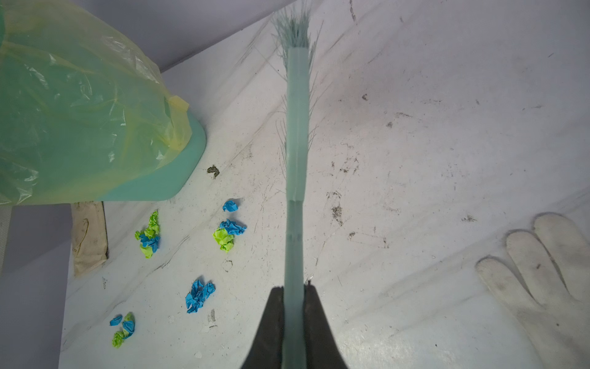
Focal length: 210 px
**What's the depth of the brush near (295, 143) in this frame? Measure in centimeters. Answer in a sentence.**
The camera sees the brush near (295, 143) at a depth of 9.4 centimeters.

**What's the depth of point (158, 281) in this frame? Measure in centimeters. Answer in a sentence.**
The camera sees point (158, 281) at a depth of 43.0 centimeters.

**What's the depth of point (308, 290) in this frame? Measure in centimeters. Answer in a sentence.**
The camera sees point (308, 290) at a depth of 8.7 centimeters.

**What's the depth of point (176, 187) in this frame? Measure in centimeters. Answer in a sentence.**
The camera sees point (176, 187) at a depth of 42.3 centimeters.

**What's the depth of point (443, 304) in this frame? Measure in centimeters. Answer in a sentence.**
The camera sees point (443, 304) at a depth of 24.5 centimeters.

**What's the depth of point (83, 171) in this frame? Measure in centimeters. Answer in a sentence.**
The camera sees point (83, 171) at a depth of 25.1 centimeters.

